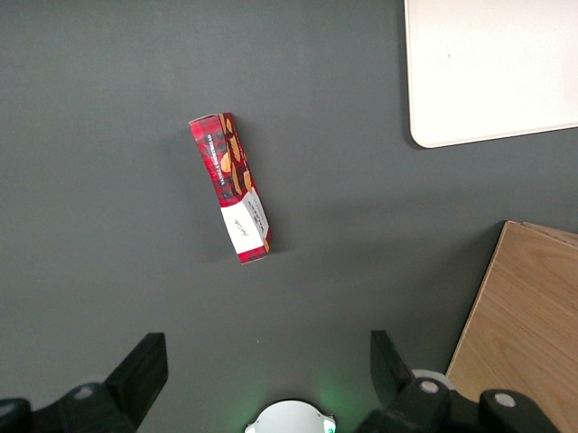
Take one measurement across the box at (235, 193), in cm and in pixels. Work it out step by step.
Real size ≈ 21.1 cm
Opposite edges: (209, 115), (257, 259)
Apparent size = sqrt((257 - 209)^2 + (259 - 115)^2) = 152 px
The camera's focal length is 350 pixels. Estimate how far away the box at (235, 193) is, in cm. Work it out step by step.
Depth = focal length * real size / apparent size = 350 * 21.1 / 152 = 48.6 cm
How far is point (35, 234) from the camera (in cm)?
58.9
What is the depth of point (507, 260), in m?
0.576
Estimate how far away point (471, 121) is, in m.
0.556
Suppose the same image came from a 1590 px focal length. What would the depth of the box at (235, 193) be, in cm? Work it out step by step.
Depth = focal length * real size / apparent size = 1590 * 21.1 / 152 = 220.7 cm
